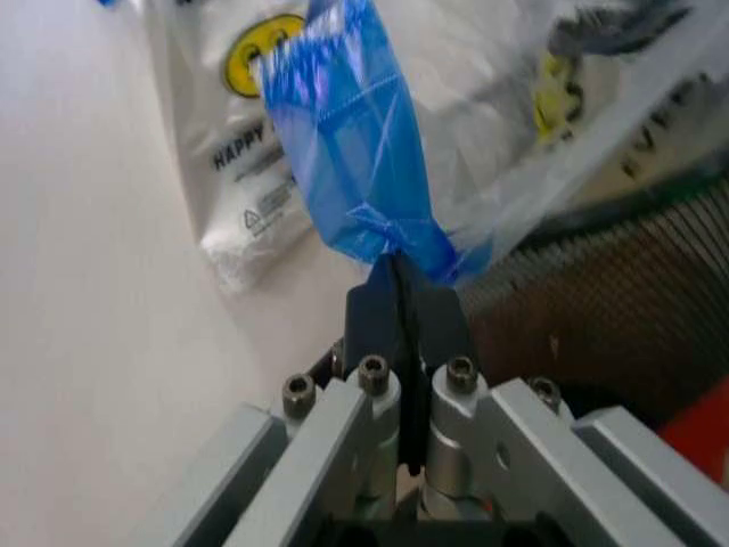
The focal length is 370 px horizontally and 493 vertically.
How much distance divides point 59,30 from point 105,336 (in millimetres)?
225

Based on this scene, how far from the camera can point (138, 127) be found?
0.383m

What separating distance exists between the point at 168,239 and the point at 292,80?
0.326m

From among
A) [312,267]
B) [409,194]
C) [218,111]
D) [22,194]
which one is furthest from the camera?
[312,267]

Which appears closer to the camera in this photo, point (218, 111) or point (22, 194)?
point (22, 194)

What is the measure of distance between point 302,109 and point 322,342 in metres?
0.411

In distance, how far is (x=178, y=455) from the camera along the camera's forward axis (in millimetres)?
439

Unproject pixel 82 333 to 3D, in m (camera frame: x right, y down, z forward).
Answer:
(-0.284, 0.044, 0.373)

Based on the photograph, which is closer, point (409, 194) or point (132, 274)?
point (409, 194)

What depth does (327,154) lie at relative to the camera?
0.140 m

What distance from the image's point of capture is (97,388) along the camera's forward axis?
1.264ft

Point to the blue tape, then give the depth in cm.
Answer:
(353, 147), 13.6 cm

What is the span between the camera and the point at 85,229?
366 mm

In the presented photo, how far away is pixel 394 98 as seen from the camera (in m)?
0.131

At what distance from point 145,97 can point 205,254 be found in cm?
13.7

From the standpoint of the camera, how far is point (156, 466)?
1.397 feet

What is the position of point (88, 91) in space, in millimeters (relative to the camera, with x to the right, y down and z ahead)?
(-266, -135, 356)

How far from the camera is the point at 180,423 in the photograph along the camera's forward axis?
43.7 centimetres
